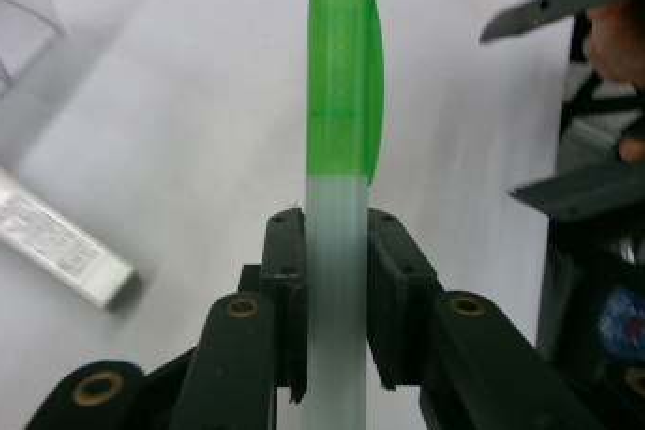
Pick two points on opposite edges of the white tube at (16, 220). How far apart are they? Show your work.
Physical size ≈ 1.9 cm
Edges: (3, 241), (34, 196)
Size in pixels = √((34 − 3)² + (241 − 196)²) = 55 px
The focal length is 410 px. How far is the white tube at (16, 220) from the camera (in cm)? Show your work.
Distance = focal length × physical size ÷ size in pixels = 410 × 1.9 ÷ 55 = 14.2 cm
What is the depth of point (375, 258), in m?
0.086
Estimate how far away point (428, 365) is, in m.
0.074
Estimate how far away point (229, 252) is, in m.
0.187
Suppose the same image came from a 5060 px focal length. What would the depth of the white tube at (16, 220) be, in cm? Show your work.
Distance = focal length × physical size ÷ size in pixels = 5060 × 1.9 ÷ 55 = 174.8 cm
